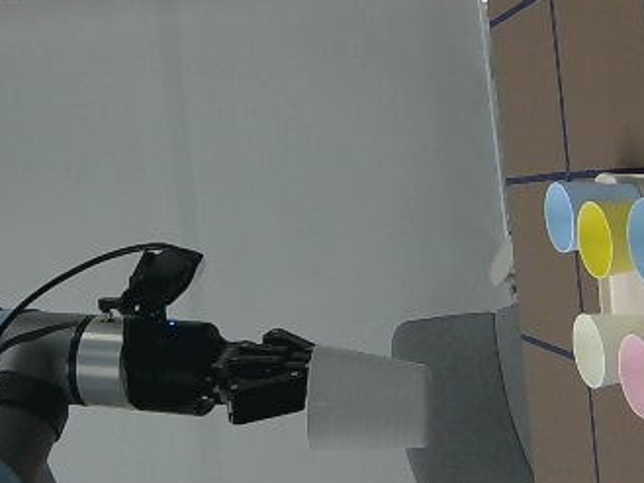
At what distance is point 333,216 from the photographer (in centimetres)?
256.7

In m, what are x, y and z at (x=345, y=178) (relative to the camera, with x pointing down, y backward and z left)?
(-0.176, -2.567, -0.065)

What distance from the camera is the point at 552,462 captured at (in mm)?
1356

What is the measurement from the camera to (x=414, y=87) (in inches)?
101.54

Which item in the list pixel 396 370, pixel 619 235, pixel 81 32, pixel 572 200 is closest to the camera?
pixel 396 370

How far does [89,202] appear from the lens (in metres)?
2.492

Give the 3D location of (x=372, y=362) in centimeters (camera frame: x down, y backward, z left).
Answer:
(9.4, -71.6, -3.9)

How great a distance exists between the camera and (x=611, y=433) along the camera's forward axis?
3.756ft

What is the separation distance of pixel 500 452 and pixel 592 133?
109.3 cm

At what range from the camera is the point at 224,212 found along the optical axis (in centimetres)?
253.4

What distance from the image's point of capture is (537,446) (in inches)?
55.67

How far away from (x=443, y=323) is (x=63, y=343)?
1.527 m

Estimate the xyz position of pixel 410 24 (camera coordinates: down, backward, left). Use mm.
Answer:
(-611, -2571, -246)

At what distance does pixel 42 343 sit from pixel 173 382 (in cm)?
11.5

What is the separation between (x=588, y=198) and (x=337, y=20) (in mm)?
1693

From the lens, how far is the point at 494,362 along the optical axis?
209.4 cm

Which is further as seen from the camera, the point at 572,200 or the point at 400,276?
the point at 400,276

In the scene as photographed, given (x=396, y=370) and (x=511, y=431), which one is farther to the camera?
(x=511, y=431)

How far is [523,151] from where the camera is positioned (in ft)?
4.343

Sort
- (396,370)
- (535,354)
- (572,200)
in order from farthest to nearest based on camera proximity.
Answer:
(535,354)
(572,200)
(396,370)

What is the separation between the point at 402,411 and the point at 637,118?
1.567 feet

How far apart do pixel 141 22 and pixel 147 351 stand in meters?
1.939

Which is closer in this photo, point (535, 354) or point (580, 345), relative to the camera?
point (580, 345)
